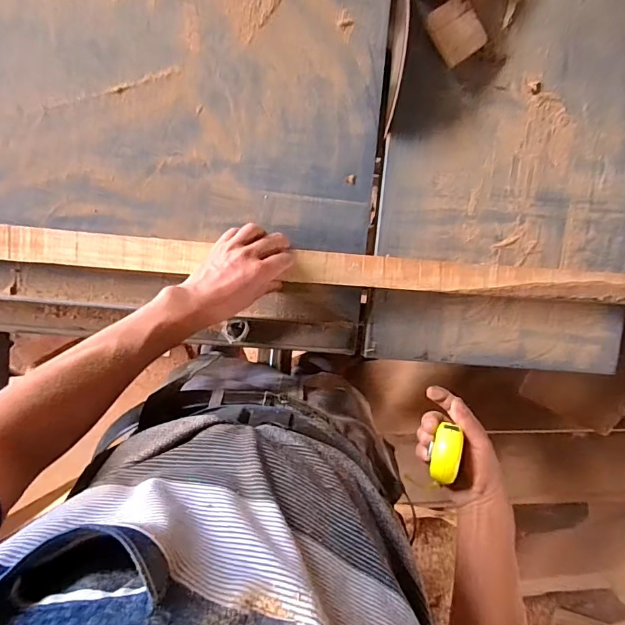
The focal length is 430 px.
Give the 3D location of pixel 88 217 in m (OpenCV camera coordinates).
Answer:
(-0.285, -0.120, 0.550)

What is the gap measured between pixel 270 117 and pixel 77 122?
0.787 ft

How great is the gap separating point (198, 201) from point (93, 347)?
0.250 metres

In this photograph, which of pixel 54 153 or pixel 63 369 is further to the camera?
pixel 54 153

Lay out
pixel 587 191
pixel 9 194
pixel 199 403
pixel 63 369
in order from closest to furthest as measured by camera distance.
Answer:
pixel 63 369, pixel 199 403, pixel 9 194, pixel 587 191

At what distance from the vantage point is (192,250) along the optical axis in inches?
21.74

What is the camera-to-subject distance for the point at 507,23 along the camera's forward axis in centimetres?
60.1

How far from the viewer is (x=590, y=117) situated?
0.621 metres

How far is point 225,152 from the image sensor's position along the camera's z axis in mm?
568

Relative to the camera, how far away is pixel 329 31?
0.573 m

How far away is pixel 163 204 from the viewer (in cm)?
55.9

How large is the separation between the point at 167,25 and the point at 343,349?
474mm

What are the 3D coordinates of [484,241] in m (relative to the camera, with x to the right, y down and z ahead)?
(0.248, -0.102, 0.620)

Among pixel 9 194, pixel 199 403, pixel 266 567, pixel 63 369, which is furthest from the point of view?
pixel 9 194

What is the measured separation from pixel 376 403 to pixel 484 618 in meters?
0.836

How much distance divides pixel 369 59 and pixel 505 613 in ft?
2.180

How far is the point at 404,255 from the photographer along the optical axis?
603mm

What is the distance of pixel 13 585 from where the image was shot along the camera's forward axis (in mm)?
212

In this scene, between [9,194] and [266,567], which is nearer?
[266,567]

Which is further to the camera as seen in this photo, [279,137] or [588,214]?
[588,214]

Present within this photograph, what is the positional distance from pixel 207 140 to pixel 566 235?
1.742ft

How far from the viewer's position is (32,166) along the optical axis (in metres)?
0.533

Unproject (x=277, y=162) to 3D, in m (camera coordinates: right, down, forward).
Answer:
(-0.046, -0.199, 0.577)
